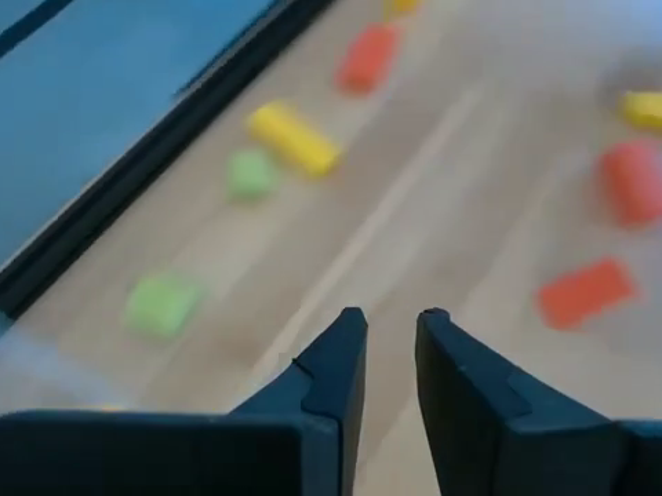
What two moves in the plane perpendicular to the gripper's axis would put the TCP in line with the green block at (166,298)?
Left: 123 mm and down: 65 mm.
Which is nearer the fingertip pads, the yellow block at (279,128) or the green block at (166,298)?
The green block.
